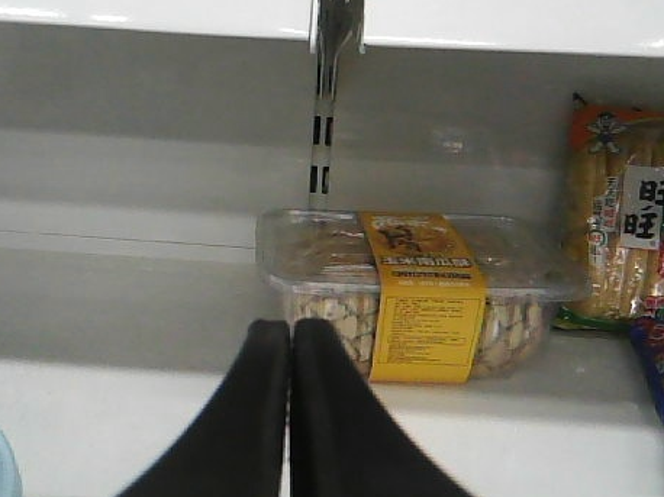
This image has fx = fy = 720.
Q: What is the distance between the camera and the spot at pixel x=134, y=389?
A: Close to 52.4 centimetres.
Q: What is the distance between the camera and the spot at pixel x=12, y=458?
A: Close to 31.9 centimetres.
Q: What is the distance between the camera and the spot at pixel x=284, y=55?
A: Close to 65.0 centimetres.
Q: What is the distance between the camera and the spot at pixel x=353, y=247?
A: Close to 55.6 centimetres.
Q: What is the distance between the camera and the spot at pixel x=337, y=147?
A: Close to 68.3 centimetres.
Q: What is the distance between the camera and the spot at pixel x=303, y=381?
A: Close to 9.7 centimetres.
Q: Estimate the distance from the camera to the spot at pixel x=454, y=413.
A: Estimated at 52.2 centimetres.
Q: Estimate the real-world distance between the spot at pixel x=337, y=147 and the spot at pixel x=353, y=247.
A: 16.0 centimetres or so.
